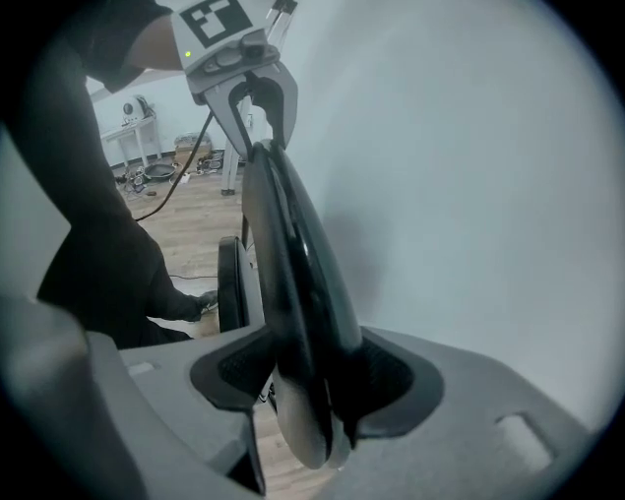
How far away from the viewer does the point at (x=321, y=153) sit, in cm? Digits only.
28.8

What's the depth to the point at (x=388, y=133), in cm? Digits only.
13.6

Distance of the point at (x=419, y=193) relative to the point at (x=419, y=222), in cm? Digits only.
2.9

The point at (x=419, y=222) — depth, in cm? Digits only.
12.3

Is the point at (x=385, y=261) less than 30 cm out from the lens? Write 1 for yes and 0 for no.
1

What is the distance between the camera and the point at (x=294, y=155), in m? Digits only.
0.447

